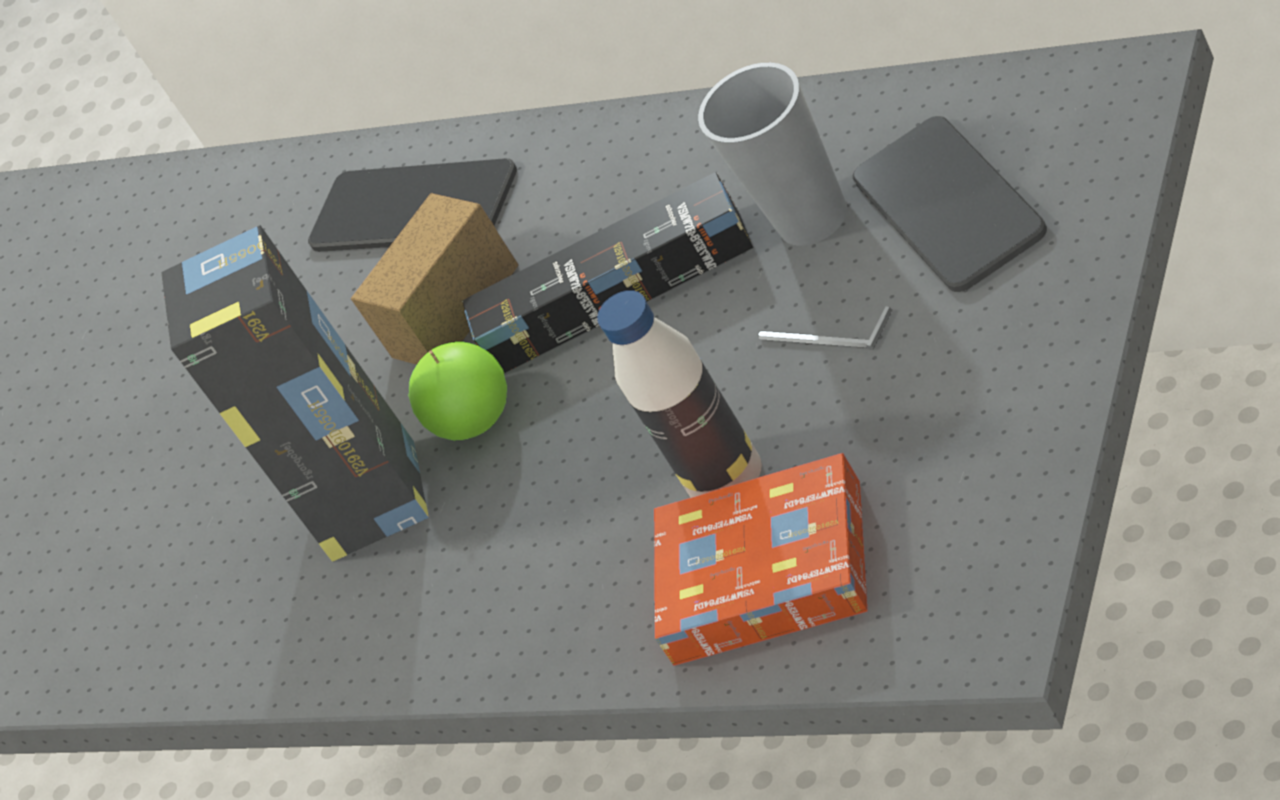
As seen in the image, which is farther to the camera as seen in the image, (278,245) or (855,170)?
(278,245)

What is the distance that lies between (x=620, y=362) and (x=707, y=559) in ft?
0.408

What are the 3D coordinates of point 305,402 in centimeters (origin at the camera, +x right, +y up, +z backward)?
(-20.1, -0.2, -216.7)

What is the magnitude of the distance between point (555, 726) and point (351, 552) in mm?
220

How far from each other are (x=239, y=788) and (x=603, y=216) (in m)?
0.905

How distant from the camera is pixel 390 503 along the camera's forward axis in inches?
87.96

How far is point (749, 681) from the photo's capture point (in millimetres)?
2049

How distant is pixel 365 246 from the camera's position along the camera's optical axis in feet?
8.023

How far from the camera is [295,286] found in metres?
2.180

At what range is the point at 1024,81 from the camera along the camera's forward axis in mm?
2284

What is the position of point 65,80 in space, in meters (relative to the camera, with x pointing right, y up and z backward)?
(-0.620, 0.345, -3.900)

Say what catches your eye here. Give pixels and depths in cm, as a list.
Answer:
- box (607, 269): 227.4 cm

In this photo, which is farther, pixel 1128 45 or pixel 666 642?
pixel 1128 45

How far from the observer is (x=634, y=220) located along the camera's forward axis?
7.527ft

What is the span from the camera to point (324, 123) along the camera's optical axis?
3.022 metres

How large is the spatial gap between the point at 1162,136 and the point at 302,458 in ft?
1.834

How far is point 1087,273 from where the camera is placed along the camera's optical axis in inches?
84.64

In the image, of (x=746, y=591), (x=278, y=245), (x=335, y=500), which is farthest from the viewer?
(x=278, y=245)
